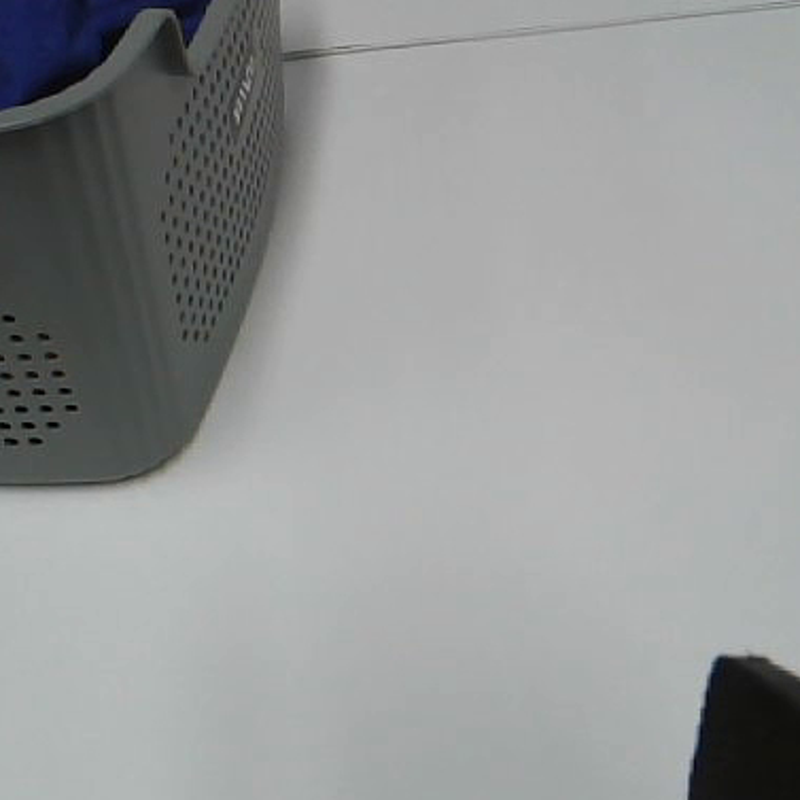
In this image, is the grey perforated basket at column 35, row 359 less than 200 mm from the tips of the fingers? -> nope
